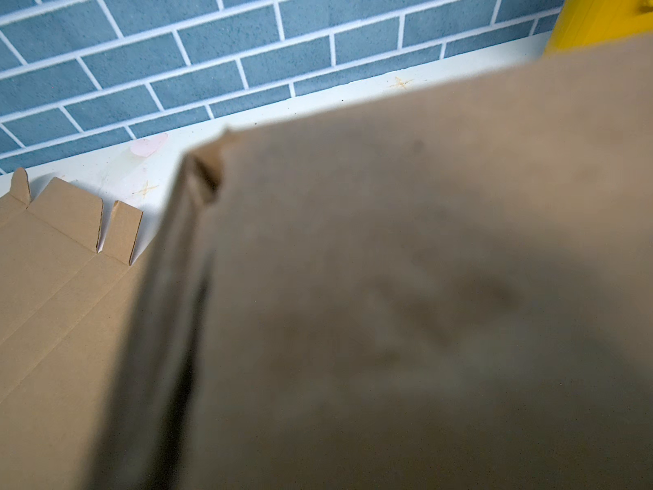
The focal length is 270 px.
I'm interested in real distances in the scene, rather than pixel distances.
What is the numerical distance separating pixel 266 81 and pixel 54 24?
242 millimetres

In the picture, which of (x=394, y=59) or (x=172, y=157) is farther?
(x=394, y=59)

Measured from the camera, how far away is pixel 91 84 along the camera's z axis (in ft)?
1.19

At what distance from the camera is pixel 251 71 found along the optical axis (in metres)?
0.39

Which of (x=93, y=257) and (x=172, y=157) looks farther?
(x=172, y=157)

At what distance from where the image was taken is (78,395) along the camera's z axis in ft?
0.57

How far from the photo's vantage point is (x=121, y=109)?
15.40 inches

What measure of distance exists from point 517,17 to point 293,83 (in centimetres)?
31.3

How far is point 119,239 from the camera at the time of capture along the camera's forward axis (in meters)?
0.25

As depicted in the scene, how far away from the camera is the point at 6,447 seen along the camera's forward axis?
0.520ft

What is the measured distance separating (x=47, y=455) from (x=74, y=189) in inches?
9.81

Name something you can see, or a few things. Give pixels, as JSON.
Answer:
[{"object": "cardboard", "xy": [439, 276]}]

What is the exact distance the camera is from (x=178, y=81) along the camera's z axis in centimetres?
38.3

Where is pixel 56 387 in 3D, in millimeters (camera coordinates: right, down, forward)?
(-194, 95, 179)

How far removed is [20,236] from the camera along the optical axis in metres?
0.29

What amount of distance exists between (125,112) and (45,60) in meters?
0.09

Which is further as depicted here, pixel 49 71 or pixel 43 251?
pixel 49 71

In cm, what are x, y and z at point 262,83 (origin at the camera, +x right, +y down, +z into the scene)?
(-9.3, -21.3, 40.5)
